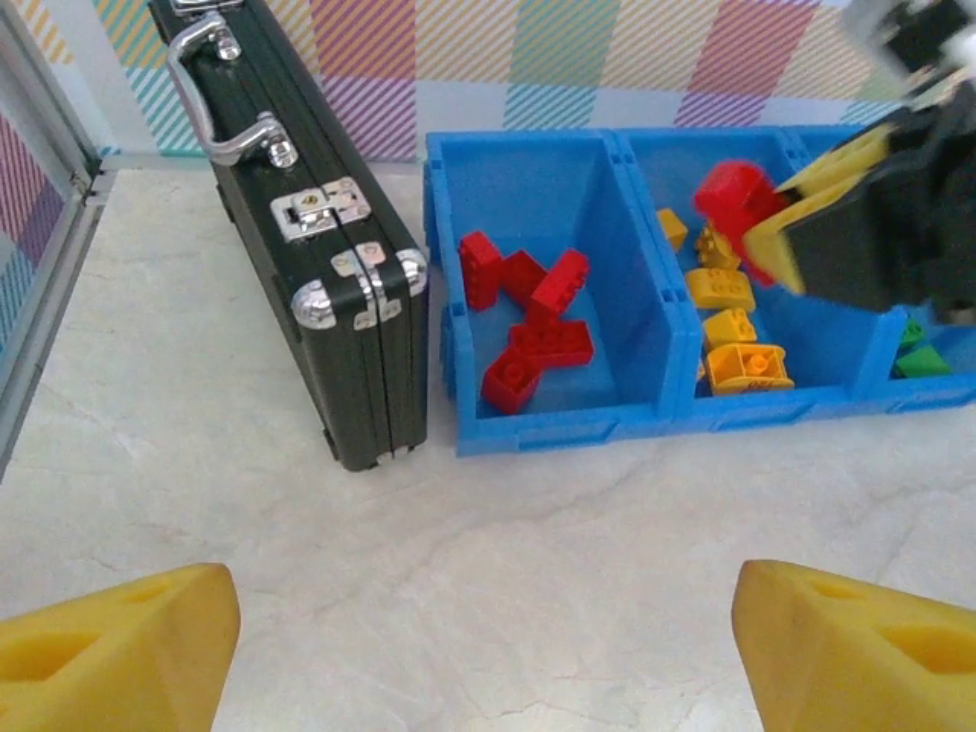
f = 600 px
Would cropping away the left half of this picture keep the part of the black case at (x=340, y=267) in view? no
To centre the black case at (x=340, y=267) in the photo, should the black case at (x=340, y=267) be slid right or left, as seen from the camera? right
